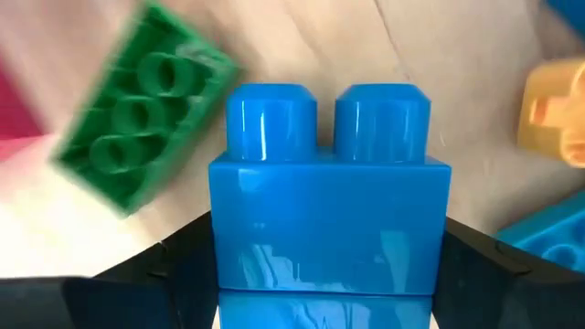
Is the green block at <137, 150> or the two-stud blue block at <330, 210> the nearer one?
A: the two-stud blue block
B: the green block
A
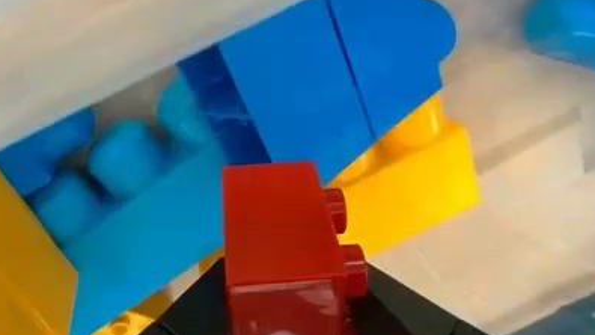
Is the surface at <17, 311> or the red block at <283, 298> the nearer one?
A: the surface at <17, 311>
B: the red block at <283, 298>
B
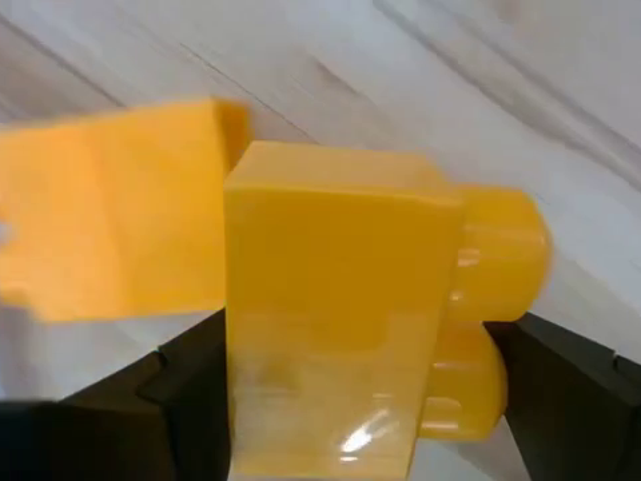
Is the surface at <47, 185> or the yellow-orange block at <330, 307> the nearer one?
A: the surface at <47, 185>
B: the yellow-orange block at <330, 307>
B
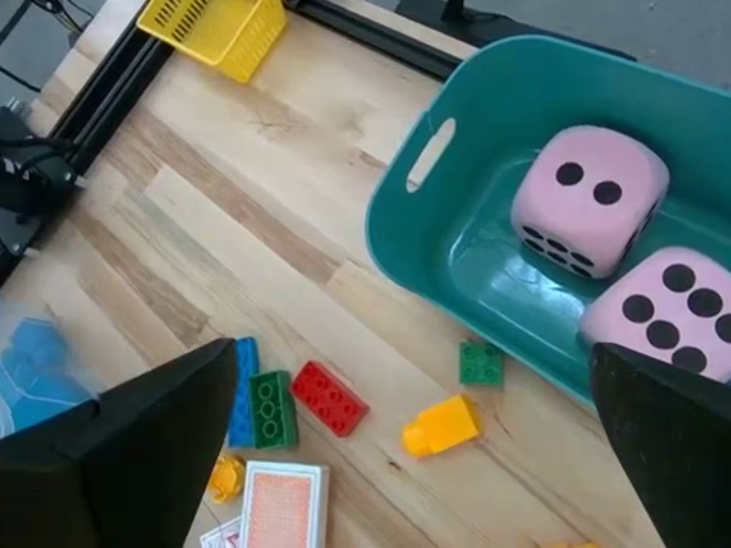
Is the teal tub at <418, 230> or the surface at <648, 393> the nearer one?
A: the teal tub at <418, 230>
B: the surface at <648, 393>
B
